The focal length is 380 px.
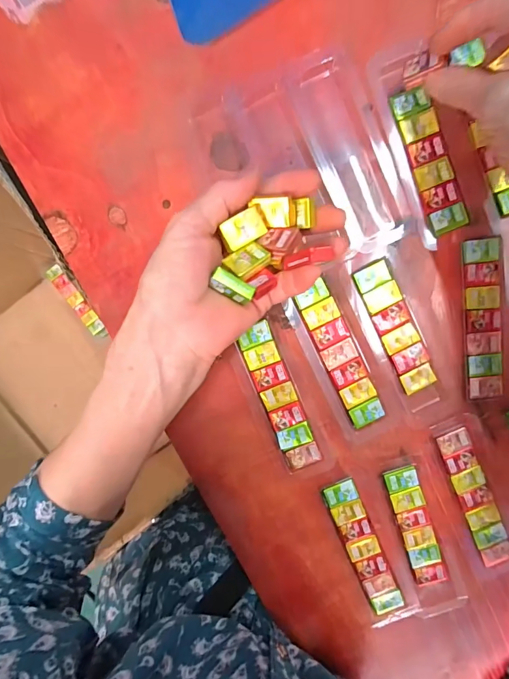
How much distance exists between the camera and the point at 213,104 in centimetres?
28.9

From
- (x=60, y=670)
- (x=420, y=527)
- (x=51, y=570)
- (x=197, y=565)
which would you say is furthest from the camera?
(x=197, y=565)

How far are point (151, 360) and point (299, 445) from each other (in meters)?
0.141

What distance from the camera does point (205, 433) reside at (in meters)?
0.302

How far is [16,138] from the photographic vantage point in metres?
0.300

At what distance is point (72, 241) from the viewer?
11.90 inches

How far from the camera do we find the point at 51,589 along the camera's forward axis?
24.6 cm

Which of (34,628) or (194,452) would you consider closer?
(34,628)

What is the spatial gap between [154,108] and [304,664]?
405 mm

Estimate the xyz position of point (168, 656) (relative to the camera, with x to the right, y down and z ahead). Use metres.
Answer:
(-0.054, 0.198, 0.227)

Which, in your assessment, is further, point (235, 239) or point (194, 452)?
point (194, 452)

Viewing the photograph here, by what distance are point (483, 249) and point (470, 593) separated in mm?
283

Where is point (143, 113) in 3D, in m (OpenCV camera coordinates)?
(-0.079, -0.162, 0.296)

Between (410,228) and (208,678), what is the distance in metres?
0.330

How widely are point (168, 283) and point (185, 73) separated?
18.5cm

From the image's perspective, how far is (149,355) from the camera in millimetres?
211

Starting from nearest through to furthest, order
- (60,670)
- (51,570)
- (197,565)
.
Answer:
(60,670) < (51,570) < (197,565)

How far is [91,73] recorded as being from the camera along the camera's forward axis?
297mm

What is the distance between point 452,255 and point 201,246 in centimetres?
19.2

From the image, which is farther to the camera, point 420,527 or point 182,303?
point 420,527

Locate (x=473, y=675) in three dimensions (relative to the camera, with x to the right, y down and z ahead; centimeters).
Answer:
(19.3, 29.7, 30.9)

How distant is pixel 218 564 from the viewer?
0.336 meters

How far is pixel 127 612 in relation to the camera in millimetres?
319
